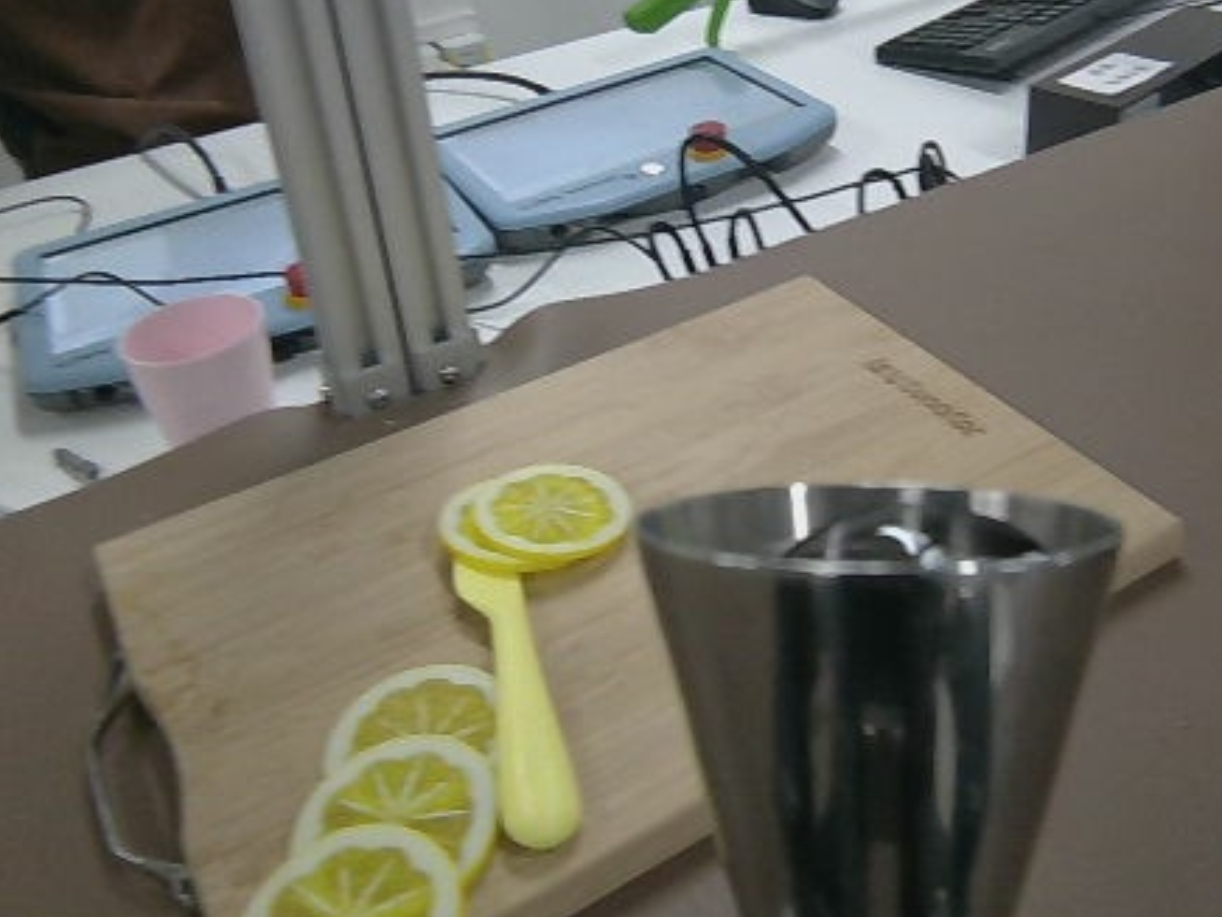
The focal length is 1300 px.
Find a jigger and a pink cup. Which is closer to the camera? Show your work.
Jigger: at (878, 640), depth ≈ 10.9 cm
Pink cup: at (197, 351), depth ≈ 75.4 cm
Comparison: 10.9 < 75.4
Closer to the camera: jigger
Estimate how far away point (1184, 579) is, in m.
0.47
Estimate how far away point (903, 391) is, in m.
0.55
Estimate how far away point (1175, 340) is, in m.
0.60
